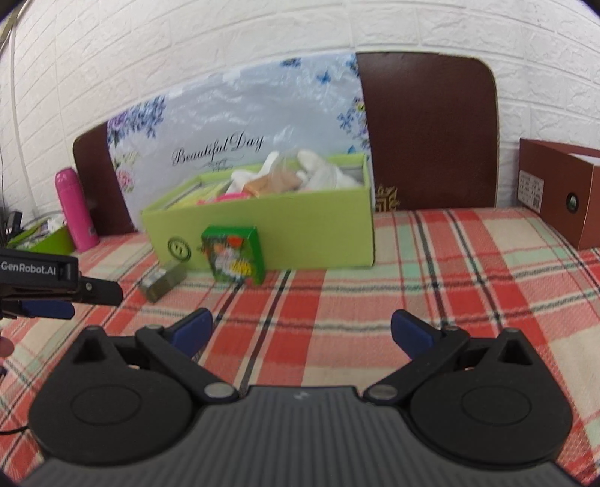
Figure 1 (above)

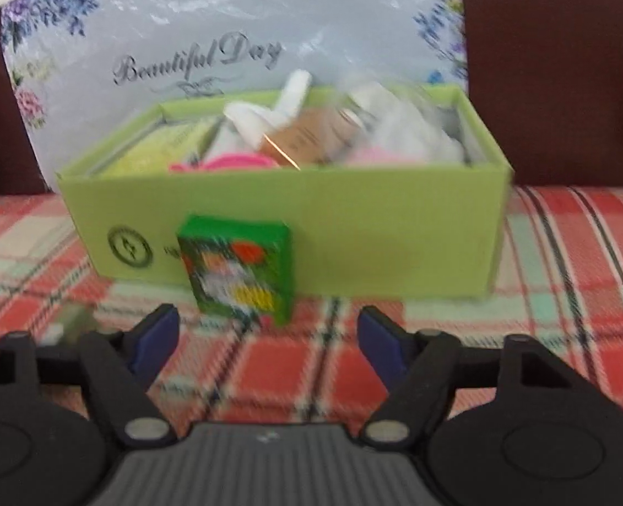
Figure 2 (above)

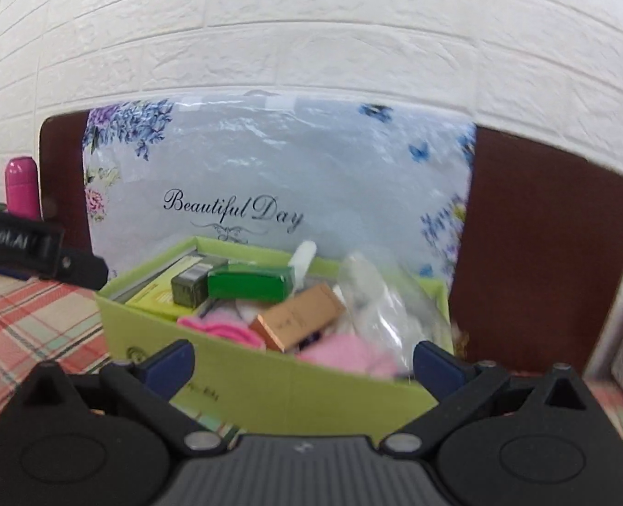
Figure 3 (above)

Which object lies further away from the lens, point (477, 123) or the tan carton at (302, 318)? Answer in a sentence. For point (477, 123) versus the tan carton at (302, 318), the deeper object is point (477, 123).
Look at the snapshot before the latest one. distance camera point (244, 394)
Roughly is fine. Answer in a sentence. The camera's distance to point (244, 394) comes out to 20 cm.
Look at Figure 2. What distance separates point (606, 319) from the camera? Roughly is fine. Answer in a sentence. Point (606, 319) lies at roughly 20 cm from the camera.
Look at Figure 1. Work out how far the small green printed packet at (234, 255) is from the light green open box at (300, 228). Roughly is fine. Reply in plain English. Straight-line distance, the small green printed packet at (234, 255) to the light green open box at (300, 228): 7 cm.
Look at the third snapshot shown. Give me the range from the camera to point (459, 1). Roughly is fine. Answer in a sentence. The distance from the camera to point (459, 1) is 25 cm.
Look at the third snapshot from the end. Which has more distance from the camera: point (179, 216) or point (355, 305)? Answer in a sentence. Looking at point (355, 305) and point (179, 216), the one further back is point (179, 216).
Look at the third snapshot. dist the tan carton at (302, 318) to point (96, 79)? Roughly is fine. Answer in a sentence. Measured point to point, the tan carton at (302, 318) and point (96, 79) are 45 cm apart.
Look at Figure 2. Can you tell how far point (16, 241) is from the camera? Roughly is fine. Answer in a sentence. From the lens, point (16, 241) is about 34 cm away.
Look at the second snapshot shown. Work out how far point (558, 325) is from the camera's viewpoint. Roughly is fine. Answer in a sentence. The scene depth at point (558, 325) is 21 cm.
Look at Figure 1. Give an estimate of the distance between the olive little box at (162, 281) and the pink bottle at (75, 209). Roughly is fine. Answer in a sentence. The vector from the olive little box at (162, 281) to the pink bottle at (75, 209) has a length of 40 cm.
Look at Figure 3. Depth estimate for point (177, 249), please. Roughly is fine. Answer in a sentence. Along the camera's viewing axis, point (177, 249) is 35 cm out.
